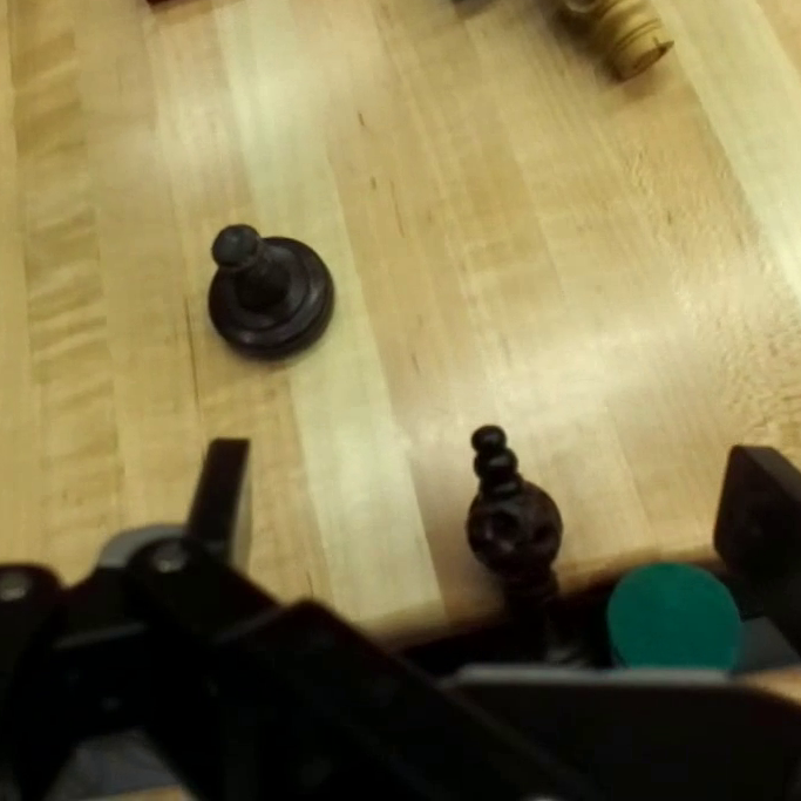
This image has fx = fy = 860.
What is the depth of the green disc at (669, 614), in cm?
18.5
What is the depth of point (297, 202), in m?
0.264
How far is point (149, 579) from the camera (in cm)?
10.9
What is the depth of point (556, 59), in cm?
25.8
